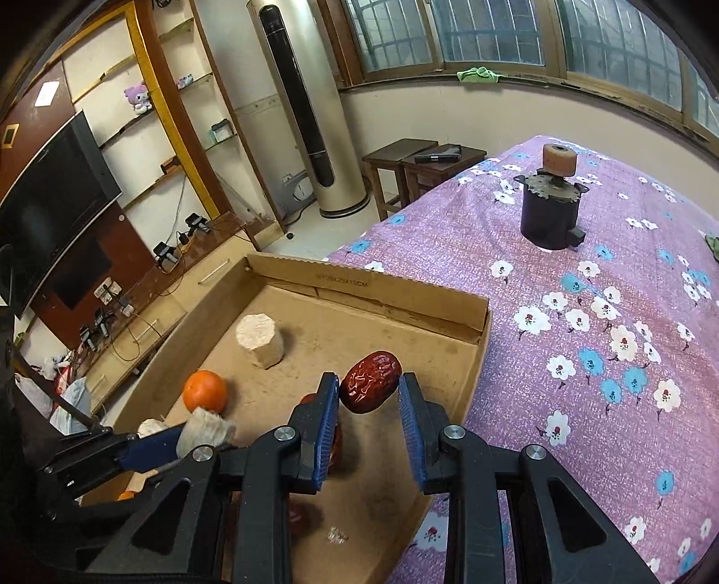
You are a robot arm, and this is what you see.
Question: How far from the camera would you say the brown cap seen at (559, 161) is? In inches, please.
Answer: 6.6 inches

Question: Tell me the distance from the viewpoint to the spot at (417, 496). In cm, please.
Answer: 11.4 centimeters

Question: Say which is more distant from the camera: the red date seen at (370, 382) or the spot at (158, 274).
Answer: the spot at (158, 274)

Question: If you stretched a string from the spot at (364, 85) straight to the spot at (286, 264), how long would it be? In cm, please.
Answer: 176.2 centimeters

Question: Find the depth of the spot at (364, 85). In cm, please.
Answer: 131.6 centimeters

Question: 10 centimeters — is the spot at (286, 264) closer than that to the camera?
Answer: no

